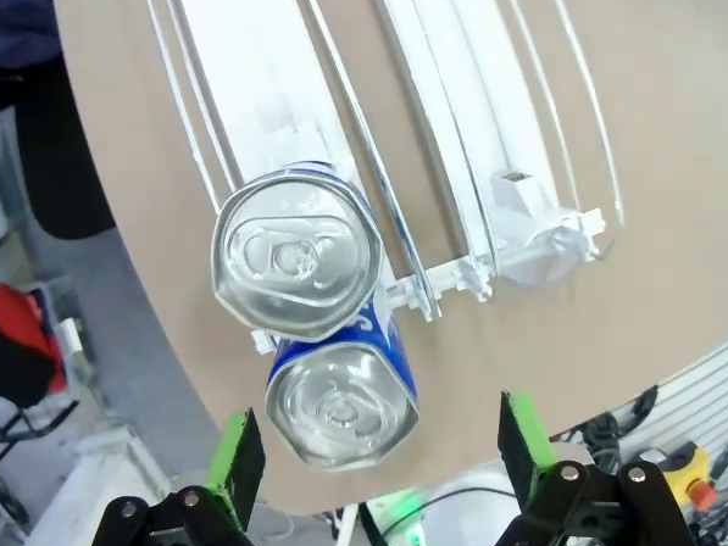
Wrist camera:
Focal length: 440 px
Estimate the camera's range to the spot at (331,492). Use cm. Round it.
32 cm
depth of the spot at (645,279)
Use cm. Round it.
29 cm
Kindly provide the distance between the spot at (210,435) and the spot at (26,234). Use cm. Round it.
93 cm
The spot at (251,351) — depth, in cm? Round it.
29 cm
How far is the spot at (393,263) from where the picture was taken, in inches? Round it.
11 in
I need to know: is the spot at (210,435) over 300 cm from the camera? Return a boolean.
False
